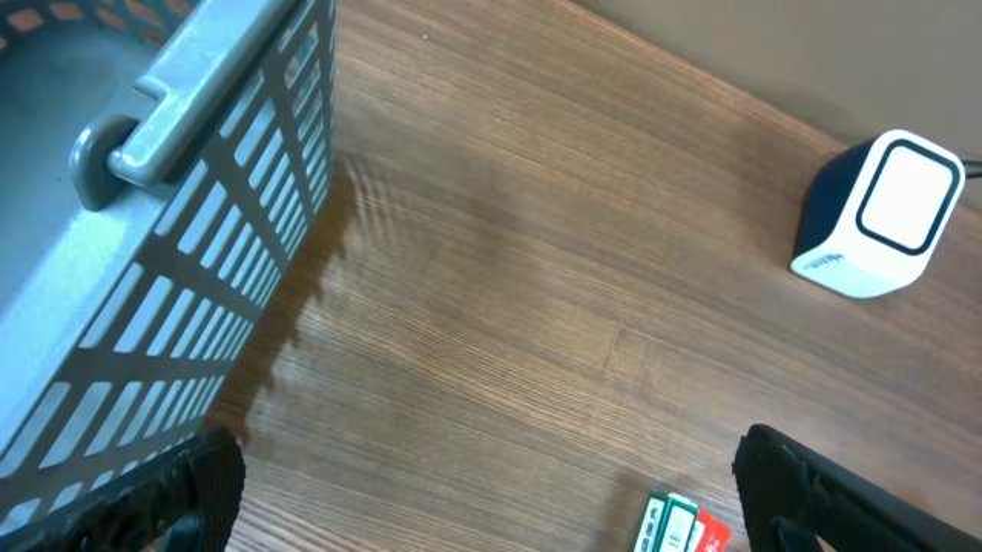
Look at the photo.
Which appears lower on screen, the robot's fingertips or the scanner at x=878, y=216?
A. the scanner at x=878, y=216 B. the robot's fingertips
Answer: B
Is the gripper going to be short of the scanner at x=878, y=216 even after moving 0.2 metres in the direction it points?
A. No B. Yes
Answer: B
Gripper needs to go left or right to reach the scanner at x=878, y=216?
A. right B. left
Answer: A
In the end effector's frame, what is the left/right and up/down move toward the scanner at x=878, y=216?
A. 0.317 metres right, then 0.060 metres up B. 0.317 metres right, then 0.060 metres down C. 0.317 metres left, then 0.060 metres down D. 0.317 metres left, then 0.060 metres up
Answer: B
